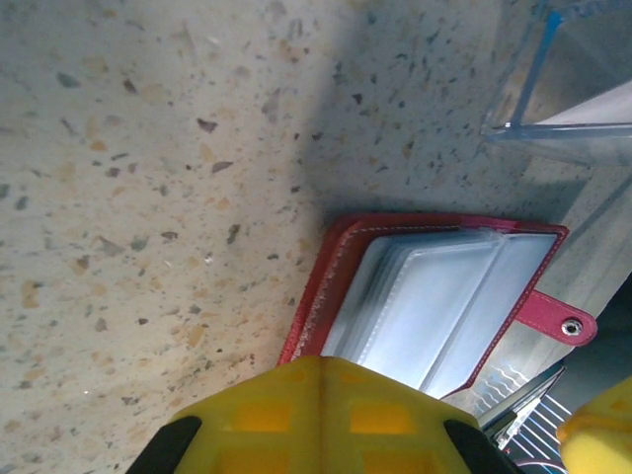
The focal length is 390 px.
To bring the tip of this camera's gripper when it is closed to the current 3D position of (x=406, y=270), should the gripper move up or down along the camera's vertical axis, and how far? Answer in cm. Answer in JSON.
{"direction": "up", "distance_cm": 2.6}

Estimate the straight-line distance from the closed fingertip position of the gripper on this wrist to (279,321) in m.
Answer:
0.017

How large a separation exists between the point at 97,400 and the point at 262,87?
66mm

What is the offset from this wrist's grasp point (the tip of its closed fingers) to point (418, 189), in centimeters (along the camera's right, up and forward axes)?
(2.6, 4.7, 1.1)

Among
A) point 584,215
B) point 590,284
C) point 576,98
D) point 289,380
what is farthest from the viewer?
point 590,284

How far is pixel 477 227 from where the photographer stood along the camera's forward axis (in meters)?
0.131

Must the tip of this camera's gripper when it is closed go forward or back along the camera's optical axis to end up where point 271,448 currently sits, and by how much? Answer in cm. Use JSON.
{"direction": "back", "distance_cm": 3.6}

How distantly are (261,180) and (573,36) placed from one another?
0.342ft

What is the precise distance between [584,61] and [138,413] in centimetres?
16.1

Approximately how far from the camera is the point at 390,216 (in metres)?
0.095

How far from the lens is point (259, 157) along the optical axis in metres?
0.068

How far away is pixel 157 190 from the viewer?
6.0cm

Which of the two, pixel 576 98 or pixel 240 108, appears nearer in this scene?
pixel 240 108

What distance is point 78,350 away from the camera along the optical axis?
66 millimetres

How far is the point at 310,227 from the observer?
86mm

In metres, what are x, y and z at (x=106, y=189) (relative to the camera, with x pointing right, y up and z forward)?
(-0.030, 0.007, 0.055)

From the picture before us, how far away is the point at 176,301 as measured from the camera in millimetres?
74

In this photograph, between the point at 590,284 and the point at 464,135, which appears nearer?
the point at 464,135

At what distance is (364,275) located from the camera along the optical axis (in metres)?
0.095

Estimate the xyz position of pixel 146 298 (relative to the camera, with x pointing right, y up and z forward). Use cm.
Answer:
(-3.0, -1.1, 6.9)

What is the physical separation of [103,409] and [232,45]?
0.237 ft

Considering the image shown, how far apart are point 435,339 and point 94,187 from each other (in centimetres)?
12.0

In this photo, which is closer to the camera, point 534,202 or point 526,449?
point 534,202

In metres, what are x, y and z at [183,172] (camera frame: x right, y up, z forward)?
(-0.021, 0.010, 0.061)

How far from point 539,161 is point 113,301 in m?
0.148

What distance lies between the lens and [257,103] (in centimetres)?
6.3

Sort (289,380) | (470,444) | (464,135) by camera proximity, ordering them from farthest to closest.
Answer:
(464,135), (289,380), (470,444)
